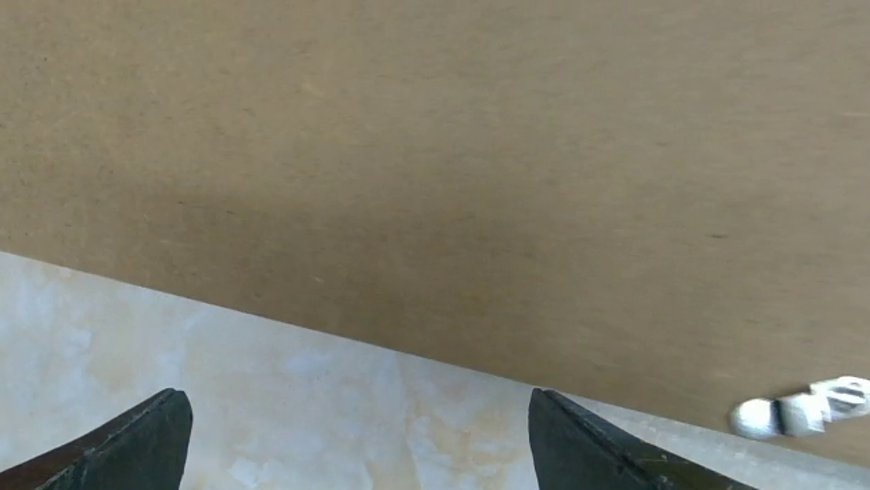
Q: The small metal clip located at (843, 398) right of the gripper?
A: Yes
